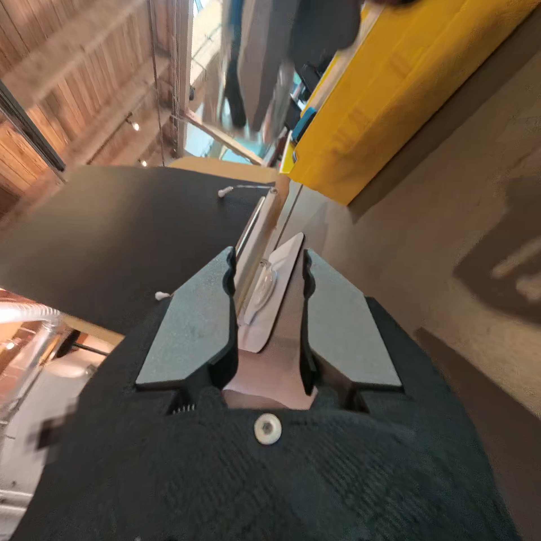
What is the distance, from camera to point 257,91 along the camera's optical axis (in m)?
0.107

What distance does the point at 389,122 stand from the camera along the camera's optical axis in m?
0.237

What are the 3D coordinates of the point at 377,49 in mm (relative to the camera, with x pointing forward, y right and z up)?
(195, 92, 190)

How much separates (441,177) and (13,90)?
12.948 feet

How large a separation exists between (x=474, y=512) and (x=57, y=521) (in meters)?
0.074

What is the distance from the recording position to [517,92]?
0.160m

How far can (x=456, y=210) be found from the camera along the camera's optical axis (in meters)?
0.158

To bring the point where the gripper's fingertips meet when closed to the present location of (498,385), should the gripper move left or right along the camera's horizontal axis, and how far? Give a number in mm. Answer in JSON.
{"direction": "right", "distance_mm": 100}

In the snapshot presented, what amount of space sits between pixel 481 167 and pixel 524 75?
76mm

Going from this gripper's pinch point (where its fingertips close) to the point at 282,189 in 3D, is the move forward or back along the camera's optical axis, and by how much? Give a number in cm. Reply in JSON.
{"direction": "forward", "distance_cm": 21.2}

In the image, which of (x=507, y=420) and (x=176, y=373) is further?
(x=507, y=420)

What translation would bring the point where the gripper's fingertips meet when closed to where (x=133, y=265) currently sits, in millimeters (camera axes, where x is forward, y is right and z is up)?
(164, -190, -9)

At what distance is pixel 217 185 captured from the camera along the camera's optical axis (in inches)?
15.10

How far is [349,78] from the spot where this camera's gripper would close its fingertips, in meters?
0.187

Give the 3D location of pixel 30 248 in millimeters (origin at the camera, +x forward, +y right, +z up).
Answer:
(368, -390, 36)

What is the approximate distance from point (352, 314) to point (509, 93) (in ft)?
0.722

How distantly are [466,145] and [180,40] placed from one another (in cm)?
592.8

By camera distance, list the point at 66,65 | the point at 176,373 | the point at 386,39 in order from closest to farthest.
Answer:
1. the point at 176,373
2. the point at 386,39
3. the point at 66,65

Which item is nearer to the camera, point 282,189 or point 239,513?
point 239,513

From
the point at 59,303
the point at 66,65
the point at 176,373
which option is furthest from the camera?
the point at 66,65

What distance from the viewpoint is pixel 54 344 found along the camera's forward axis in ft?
15.085

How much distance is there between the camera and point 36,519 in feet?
0.135

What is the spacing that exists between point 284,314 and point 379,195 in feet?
0.632

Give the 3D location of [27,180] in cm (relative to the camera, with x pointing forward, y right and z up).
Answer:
(316.5, -338.9, 125.6)

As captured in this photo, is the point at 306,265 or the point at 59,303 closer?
the point at 306,265

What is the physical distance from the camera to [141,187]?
40.1 centimetres

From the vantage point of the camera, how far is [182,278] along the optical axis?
0.298 metres
